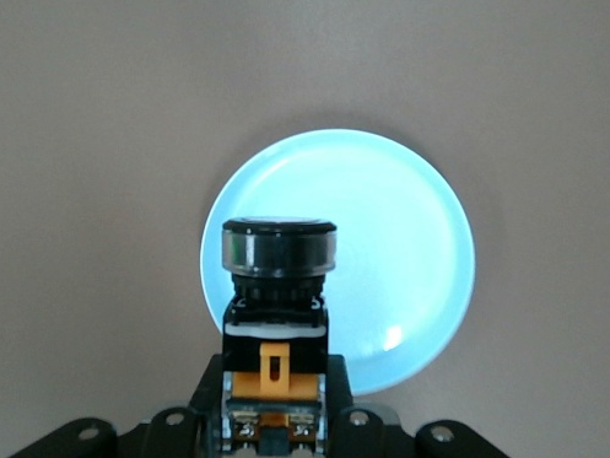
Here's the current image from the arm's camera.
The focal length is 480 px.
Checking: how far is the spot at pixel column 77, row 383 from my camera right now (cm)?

36.4

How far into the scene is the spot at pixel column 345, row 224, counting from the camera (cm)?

33.0

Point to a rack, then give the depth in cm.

not found

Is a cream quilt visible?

no

